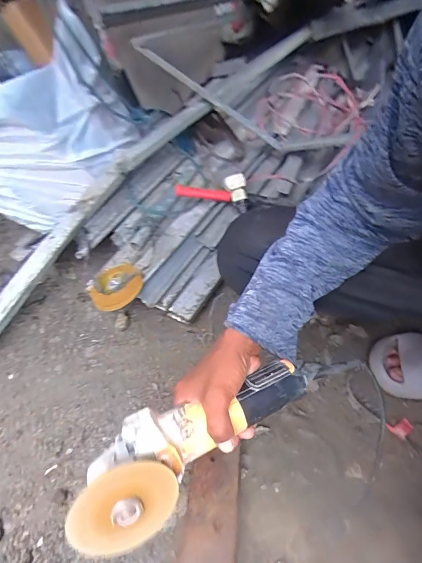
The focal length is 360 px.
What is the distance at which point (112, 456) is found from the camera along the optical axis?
1.164 ft

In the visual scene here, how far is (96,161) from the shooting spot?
0.804 meters

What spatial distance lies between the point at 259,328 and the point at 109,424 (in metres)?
0.394

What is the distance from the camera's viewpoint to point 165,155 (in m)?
0.929

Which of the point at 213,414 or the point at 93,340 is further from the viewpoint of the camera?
the point at 93,340

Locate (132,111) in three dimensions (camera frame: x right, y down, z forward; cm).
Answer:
(-19.1, -41.2, 88.7)

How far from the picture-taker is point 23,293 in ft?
2.469

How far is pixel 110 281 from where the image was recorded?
72.8cm

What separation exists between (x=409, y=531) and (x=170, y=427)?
1.363 feet

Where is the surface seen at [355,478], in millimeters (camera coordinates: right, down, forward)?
(227, 309, 555)

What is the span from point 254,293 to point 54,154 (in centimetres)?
57.3

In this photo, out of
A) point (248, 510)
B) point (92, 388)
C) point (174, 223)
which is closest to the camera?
point (248, 510)

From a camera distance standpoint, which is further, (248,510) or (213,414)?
(248,510)

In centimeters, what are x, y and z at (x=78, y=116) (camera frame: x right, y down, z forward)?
(-27.5, -34.3, 76.0)

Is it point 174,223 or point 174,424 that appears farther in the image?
point 174,223

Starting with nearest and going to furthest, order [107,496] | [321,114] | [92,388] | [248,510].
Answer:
[107,496] < [248,510] < [92,388] < [321,114]

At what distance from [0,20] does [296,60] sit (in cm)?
93.0

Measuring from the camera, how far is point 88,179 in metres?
0.802

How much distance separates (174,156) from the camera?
36.97 inches

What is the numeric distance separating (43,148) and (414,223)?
690 mm

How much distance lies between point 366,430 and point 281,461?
0.157 m

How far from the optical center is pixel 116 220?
2.746 feet

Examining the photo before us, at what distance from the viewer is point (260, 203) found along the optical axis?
837 millimetres
